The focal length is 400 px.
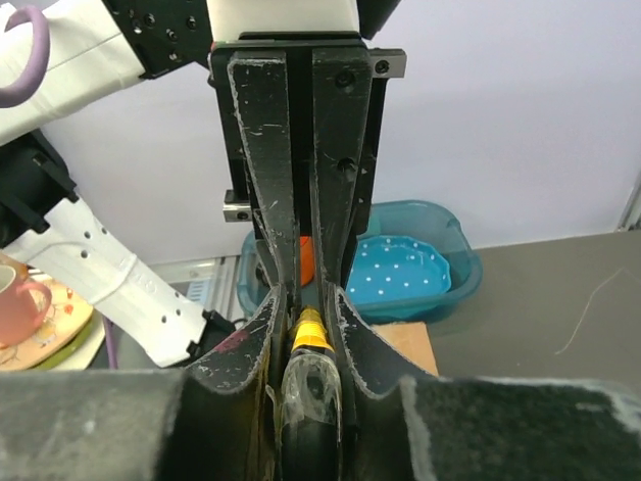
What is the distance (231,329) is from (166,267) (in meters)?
0.36

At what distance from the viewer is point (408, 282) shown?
2.219 ft

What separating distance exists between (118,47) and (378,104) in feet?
0.51

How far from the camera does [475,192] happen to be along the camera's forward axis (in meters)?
0.73

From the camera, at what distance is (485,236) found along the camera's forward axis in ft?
2.58

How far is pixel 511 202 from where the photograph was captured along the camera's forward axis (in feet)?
2.44

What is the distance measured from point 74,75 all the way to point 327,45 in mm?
183

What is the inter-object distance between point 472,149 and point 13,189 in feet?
2.07

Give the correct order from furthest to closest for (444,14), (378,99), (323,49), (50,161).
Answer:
(444,14) → (50,161) → (378,99) → (323,49)

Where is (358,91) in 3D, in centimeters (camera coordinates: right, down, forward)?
(1.4, -5.5, 14.8)

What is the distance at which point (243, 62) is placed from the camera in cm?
14.1

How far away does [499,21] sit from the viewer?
1.847 feet

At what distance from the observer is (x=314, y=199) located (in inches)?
6.34

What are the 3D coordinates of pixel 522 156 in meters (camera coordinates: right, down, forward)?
(0.349, -0.145, 0.688)

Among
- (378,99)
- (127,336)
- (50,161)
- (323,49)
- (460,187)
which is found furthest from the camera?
(460,187)

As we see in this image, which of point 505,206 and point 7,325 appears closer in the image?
point 7,325

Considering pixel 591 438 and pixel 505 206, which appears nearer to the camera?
pixel 591 438

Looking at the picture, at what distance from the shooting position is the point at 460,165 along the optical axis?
27.42 inches

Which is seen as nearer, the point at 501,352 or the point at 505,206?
the point at 501,352

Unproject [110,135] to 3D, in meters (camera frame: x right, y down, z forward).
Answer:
(-0.333, -0.167, 0.631)

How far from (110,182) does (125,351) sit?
11.23 inches

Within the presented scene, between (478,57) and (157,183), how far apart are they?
1.812 feet

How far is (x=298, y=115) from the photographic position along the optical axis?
0.544 feet
